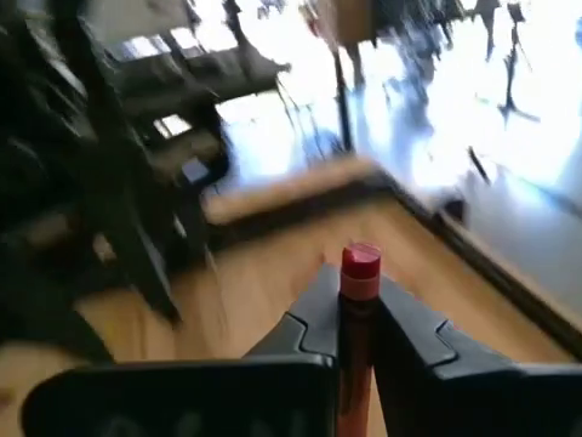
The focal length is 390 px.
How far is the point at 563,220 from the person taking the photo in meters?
1.804

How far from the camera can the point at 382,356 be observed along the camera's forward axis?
0.081m

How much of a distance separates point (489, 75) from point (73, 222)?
12.044ft

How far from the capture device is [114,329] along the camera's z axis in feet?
1.722

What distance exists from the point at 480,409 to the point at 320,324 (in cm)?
3.4

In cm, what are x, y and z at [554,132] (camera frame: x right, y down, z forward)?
(181.0, -58.8, 253.1)

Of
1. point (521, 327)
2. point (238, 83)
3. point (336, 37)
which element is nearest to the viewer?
point (521, 327)

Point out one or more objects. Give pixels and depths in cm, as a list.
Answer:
- red crayon [361, 262]: 8.3 cm

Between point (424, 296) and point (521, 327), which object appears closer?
point (521, 327)

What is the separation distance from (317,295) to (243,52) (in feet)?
3.582

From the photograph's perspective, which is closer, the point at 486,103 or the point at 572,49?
the point at 486,103

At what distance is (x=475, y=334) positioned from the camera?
406 millimetres

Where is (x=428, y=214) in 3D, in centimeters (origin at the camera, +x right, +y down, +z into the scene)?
(20.4, -0.6, 56.4)

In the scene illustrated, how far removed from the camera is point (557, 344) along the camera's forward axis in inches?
14.72

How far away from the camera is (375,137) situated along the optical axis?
9.603 ft

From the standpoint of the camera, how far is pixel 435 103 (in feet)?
10.731

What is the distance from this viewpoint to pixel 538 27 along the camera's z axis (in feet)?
11.479

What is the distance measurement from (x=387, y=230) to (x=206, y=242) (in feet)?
0.920
